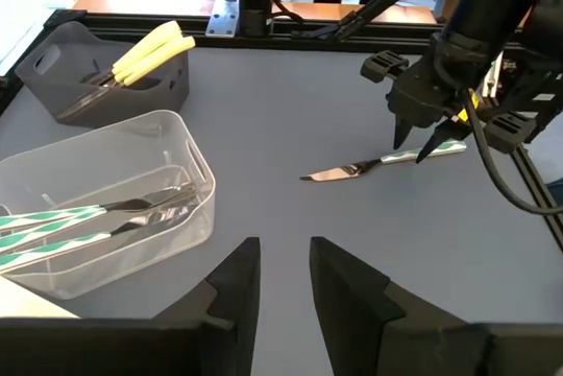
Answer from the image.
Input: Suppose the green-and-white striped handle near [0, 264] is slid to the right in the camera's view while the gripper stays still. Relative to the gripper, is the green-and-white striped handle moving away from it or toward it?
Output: toward it
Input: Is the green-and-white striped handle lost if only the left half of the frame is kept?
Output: no
